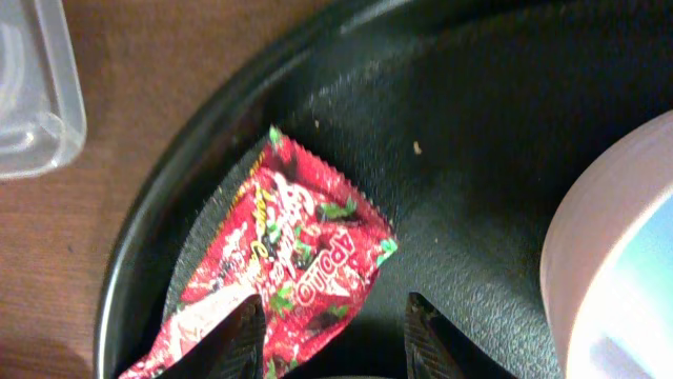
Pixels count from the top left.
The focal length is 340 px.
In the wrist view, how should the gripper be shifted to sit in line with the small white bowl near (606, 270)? right: 2.0 inches; up: 1.2 inches
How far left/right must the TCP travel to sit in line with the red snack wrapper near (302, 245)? left: 0.4 inches
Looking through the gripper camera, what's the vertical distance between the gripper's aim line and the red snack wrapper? up: 0.3 inches
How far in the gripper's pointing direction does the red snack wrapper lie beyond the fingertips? about 0.8 inches
